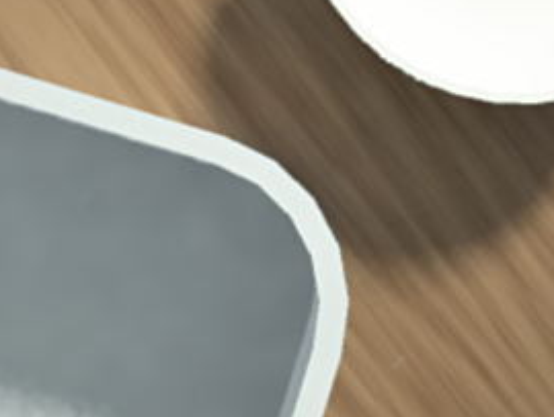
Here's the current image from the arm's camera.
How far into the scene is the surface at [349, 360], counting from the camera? 241 millimetres
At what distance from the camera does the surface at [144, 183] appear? 241 millimetres
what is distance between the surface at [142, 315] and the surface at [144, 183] 46 millimetres
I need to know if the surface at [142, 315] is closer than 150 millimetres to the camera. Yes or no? no
